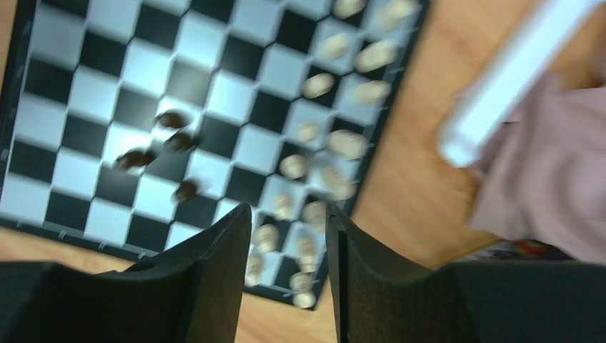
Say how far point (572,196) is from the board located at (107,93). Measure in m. 0.357 m
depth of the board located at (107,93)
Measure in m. 0.231 m
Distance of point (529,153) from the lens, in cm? 25.0 cm
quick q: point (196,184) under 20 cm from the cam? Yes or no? no
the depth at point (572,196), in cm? 22.6 cm
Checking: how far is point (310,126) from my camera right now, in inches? 9.8 in
